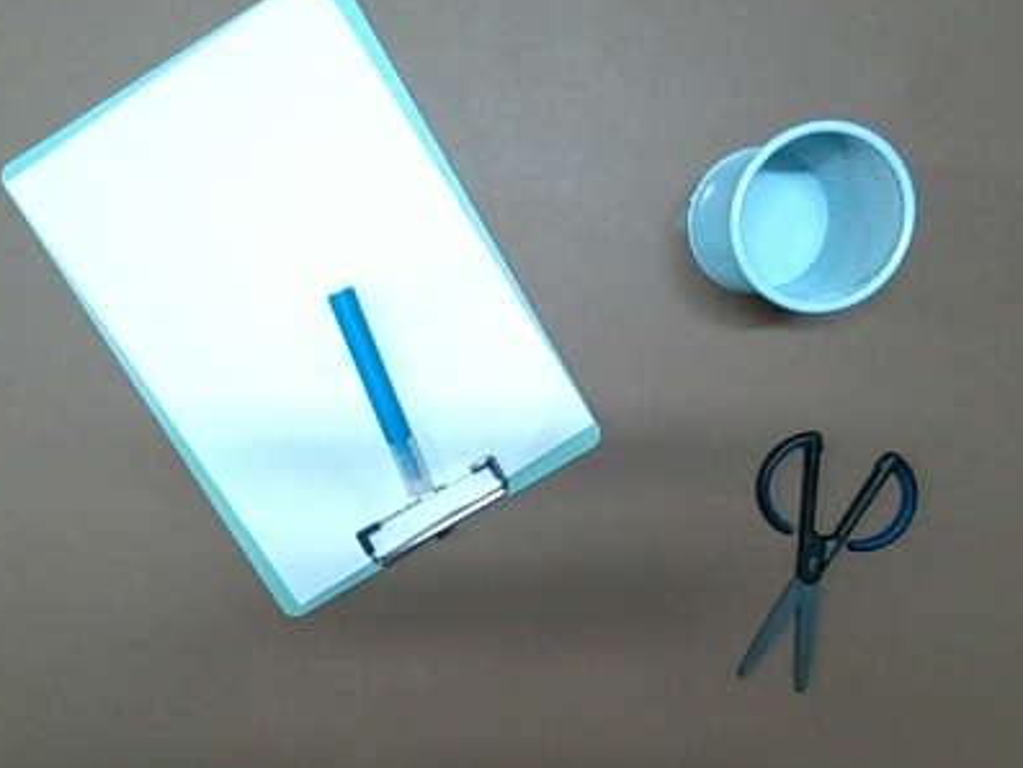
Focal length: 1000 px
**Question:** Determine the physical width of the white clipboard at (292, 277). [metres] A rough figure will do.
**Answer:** 0.22 metres

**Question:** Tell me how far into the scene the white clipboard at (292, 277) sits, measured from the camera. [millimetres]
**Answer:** 573 millimetres

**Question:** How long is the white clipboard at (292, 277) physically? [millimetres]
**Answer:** 310 millimetres

